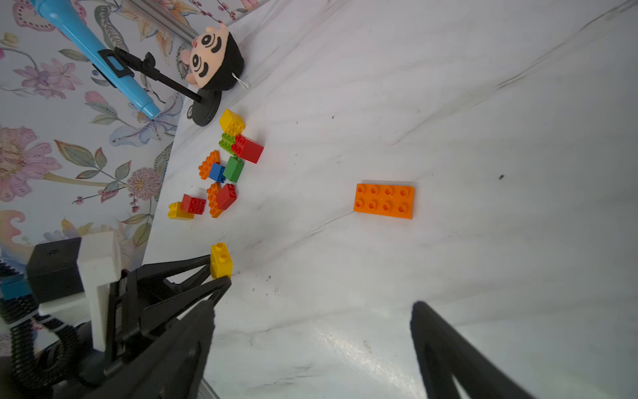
A hand reaching in from which edge of the photo is more likely to knock the blue brick located at [216, 175], right or left? Left.
Suppose the robot is aiming for the orange brick located at [377, 200] but is positioned above the small yellow lego brick located at [220, 256] by mistake. To fix this, should it move left or right? Right.
Taking x to grow rightward, would the offset dx = x_object - x_centre for the small yellow lego brick located at [220, 256] be negative or positive? Negative.
For someone facing the lens head-on, which arm, right or left, could reach the blue brick located at [216, 175] without crossing their body? Right.
Starting at the orange brick located at [377, 200] in the picture, which direction, left or right, leads horizontally to the green brick located at [236, 165]? Left.
